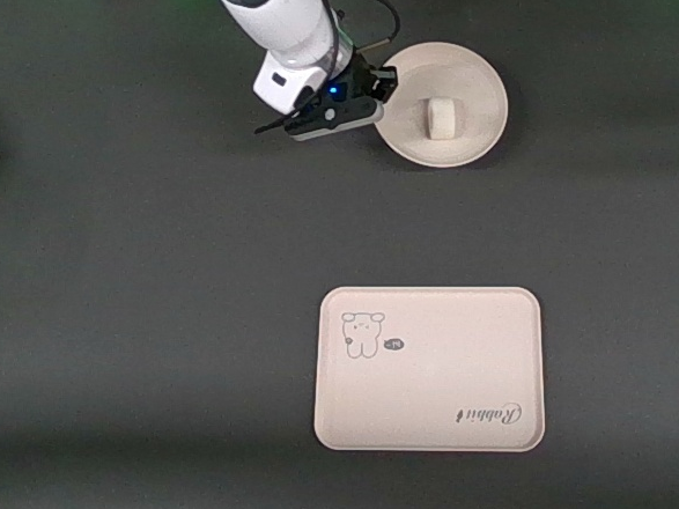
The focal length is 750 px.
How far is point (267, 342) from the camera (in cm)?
105.1
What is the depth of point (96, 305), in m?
1.075
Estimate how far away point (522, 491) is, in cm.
96.8
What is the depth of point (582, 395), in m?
1.004
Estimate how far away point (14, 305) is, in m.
1.084
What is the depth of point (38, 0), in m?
1.264
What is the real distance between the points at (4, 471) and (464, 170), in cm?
74.9
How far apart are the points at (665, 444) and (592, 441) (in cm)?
9.3
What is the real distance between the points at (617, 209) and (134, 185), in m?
0.720
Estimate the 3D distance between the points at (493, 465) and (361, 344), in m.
0.236
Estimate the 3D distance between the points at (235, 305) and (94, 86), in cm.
44.4
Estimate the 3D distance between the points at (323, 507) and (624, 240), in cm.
54.8
